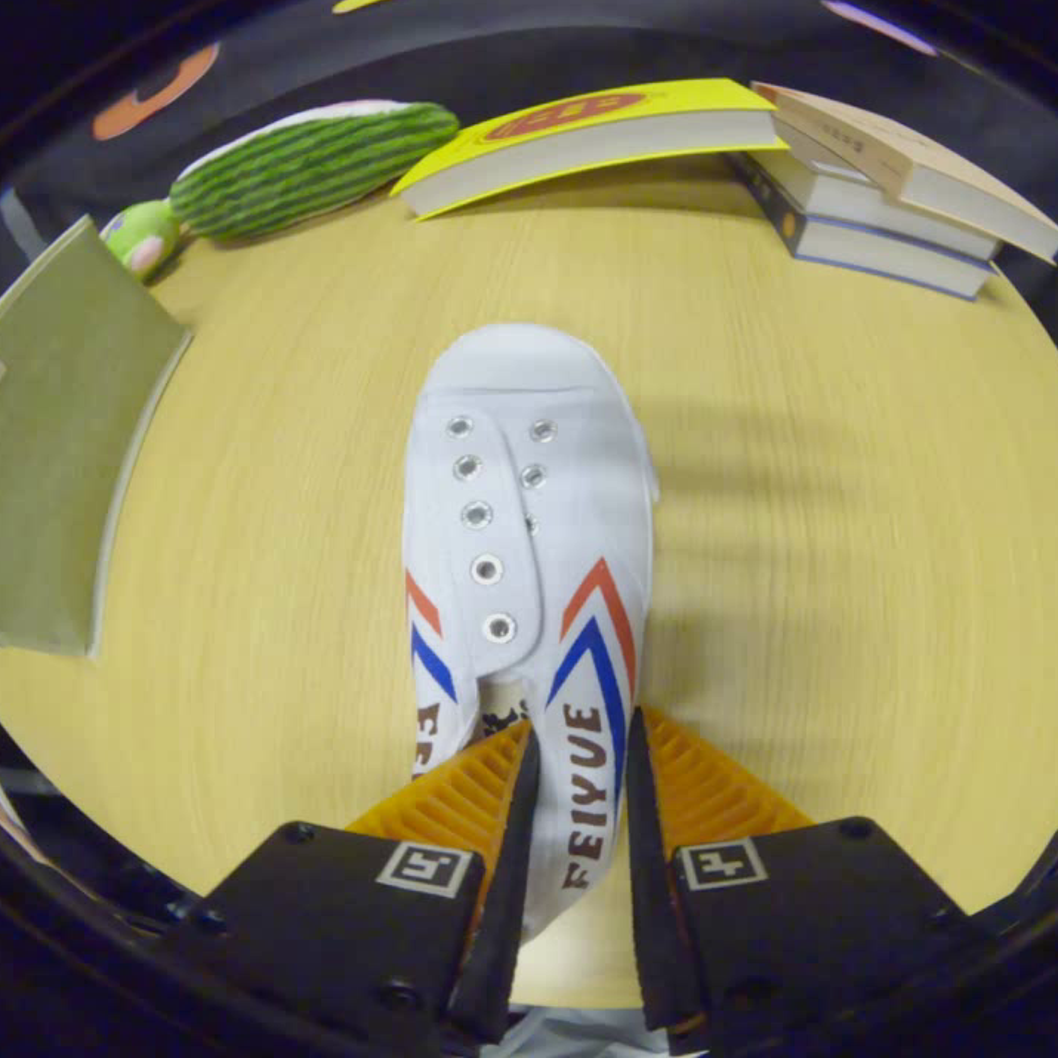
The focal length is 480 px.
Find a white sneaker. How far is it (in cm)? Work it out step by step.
Location: (529, 453)
Edge pixels: (411, 621), (641, 641)
Size in the image = √((641 − 411)² + (641 − 621)²) = 231 px
Physical size ≈ 7.2 cm
Depth = focal length × physical size / size in the image = 480 × 7.2 / 231 = 15.0 cm
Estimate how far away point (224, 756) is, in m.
0.150
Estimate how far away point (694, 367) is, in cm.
19.5
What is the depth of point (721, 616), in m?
0.161
